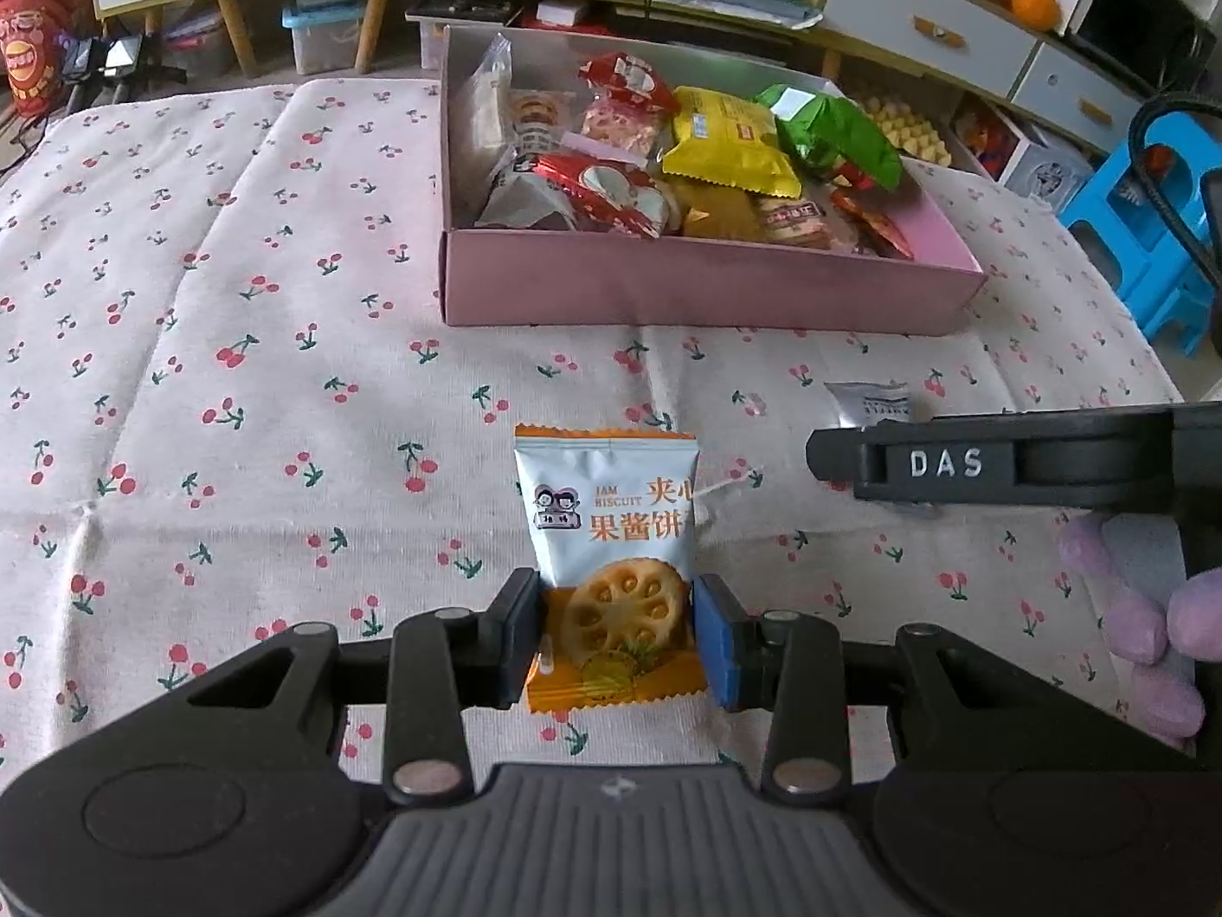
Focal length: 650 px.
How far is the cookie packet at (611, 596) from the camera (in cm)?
16.4
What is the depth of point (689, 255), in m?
0.226
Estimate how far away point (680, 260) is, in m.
0.228
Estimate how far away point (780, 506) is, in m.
0.221
